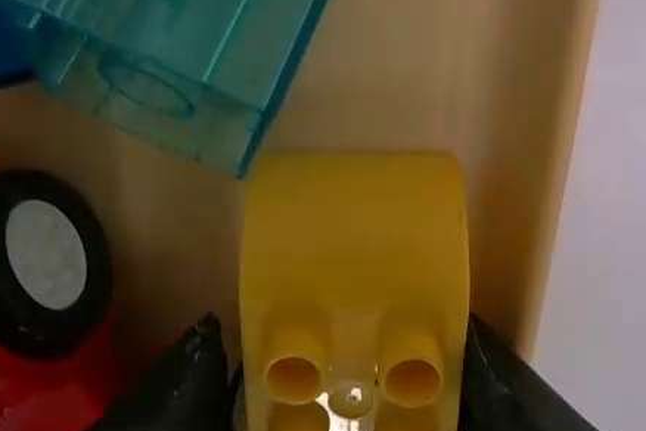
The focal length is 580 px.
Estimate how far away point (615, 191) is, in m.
0.097
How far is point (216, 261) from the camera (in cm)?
10.2
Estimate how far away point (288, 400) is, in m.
0.074
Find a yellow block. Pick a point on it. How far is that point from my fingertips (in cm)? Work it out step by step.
Where the fingertips would meet: at (331, 349), depth ≈ 9.5 cm
Yellow block: at (356, 239), depth ≈ 7.8 cm
Ahead = object depth − fingertip depth = 7.8 − 9.5 = -1.7 cm
Right of the fingertips ≈ 0.3 cm
Down from the fingertips ≈ -2.1 cm
Total distance = √(ahead² + right² + down²) = √((-1.7)² + 0.3² + (-2.1)²) = 2.7 cm
